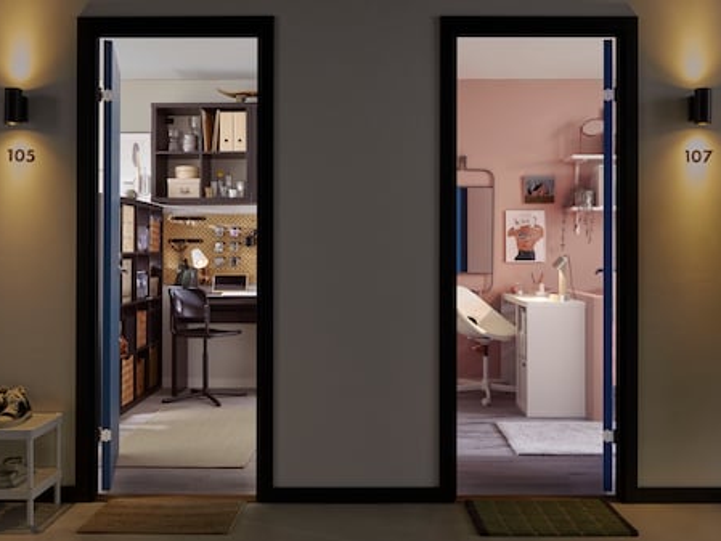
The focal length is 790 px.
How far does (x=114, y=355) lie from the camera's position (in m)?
3.82

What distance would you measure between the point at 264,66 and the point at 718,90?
207 cm

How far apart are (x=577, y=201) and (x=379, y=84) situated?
11.0ft

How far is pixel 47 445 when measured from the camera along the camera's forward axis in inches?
140

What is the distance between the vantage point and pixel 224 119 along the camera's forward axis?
22.2ft

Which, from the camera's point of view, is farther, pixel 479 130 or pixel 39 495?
pixel 479 130

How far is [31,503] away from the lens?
3.22m

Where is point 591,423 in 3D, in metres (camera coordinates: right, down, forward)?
(1.59, 1.05, 5.43)

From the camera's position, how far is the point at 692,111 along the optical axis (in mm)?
3557

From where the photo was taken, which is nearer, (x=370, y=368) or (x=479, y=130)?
(x=370, y=368)

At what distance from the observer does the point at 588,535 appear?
3159 mm

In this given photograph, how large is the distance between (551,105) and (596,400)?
263cm

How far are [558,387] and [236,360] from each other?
2747 mm

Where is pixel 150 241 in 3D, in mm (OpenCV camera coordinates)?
(-1739, -239, 6526)

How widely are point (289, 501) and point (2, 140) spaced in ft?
6.85

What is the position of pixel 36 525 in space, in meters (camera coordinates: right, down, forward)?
(-1.32, 1.04, 3.22)

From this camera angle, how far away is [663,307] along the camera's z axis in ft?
11.8

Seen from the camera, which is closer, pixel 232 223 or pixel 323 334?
pixel 323 334

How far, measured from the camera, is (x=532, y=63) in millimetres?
6254

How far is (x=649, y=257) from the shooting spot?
11.8ft

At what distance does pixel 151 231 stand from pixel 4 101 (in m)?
3.08
